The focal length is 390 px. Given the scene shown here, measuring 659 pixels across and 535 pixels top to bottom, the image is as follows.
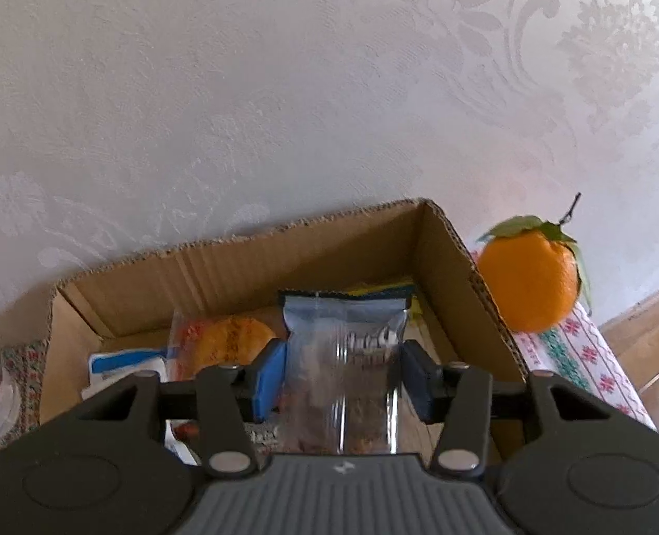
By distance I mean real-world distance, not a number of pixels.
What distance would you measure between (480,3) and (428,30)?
36mm

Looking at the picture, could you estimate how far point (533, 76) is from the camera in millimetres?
201

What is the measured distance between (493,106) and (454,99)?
0.105ft

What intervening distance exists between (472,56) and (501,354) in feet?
0.543

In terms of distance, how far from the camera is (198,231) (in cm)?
22.3

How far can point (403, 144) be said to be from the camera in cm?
21.9

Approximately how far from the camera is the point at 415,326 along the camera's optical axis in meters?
0.246

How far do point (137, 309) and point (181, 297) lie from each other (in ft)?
0.112

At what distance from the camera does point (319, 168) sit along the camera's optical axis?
0.709ft

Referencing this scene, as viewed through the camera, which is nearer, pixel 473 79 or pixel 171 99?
pixel 171 99

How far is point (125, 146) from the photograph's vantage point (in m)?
0.167

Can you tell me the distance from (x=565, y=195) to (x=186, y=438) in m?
0.366

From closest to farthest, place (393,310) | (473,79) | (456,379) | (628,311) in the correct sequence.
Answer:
(456,379) < (393,310) < (473,79) < (628,311)

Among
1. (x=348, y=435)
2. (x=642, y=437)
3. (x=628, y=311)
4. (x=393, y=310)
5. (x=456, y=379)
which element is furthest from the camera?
(x=628, y=311)

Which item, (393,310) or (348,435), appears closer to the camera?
(348,435)

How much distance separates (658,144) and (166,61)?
1.541ft

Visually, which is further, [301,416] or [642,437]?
[301,416]

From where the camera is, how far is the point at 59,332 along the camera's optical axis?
0.191 metres

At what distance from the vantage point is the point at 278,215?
0.233 meters

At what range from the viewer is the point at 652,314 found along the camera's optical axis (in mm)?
795

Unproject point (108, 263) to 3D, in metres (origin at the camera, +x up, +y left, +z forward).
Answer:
(0.002, 0.142, 0.217)

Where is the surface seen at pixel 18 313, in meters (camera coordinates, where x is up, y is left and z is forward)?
(-0.038, 0.238, 0.221)

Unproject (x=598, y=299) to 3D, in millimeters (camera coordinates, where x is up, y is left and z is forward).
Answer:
(-64, -499, 585)
